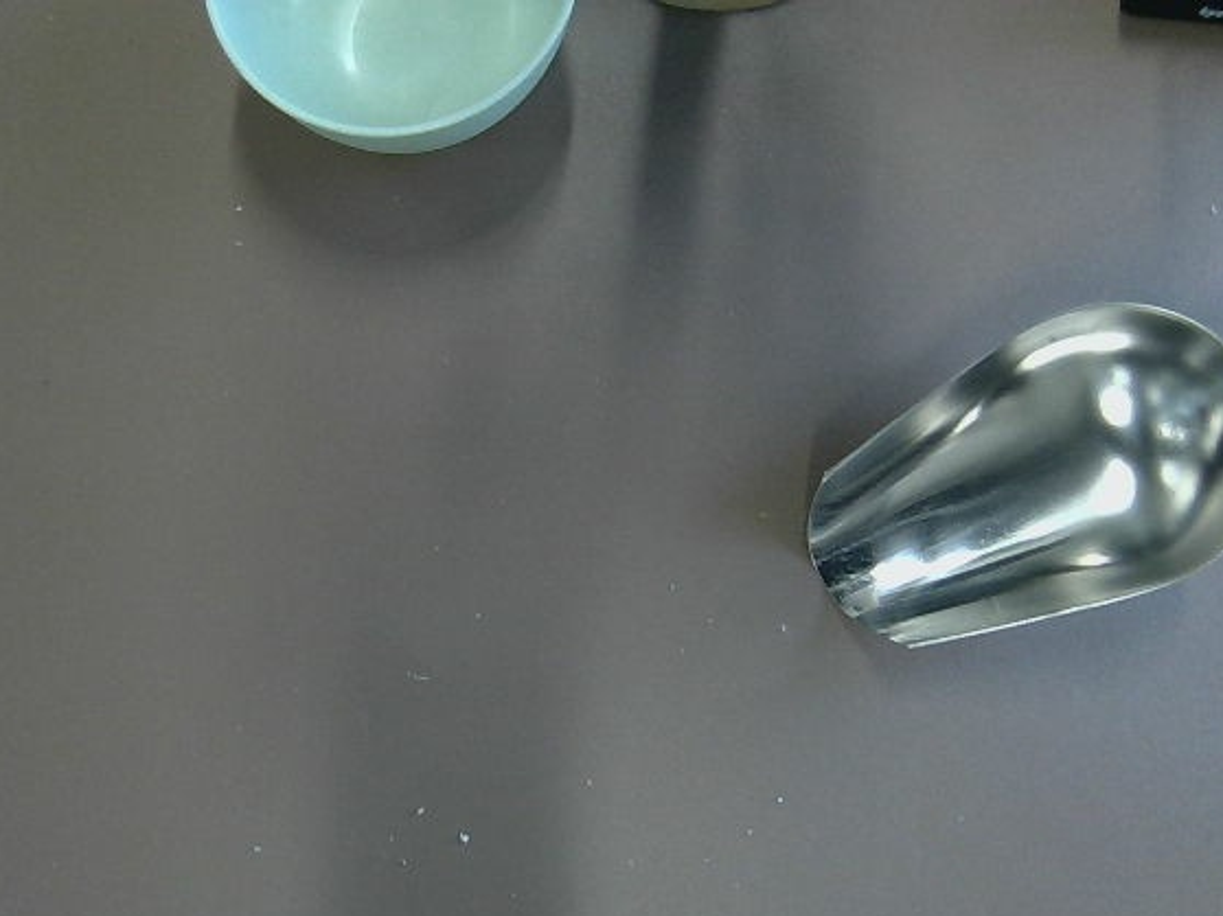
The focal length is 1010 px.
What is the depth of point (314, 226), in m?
0.405
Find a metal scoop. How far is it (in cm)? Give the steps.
Pixel: (1037, 481)
Edges: (1001, 347), (1063, 613)
Size in the image = √((1063 - 1001)² + (613 - 347)²) = 273 px
Actual size ≈ 9.8 cm
Depth = focal length · actual size / size in the image = 1010 · 9.8 / 273 = 36.3 cm
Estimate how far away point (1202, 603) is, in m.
0.367
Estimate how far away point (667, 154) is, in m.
0.396
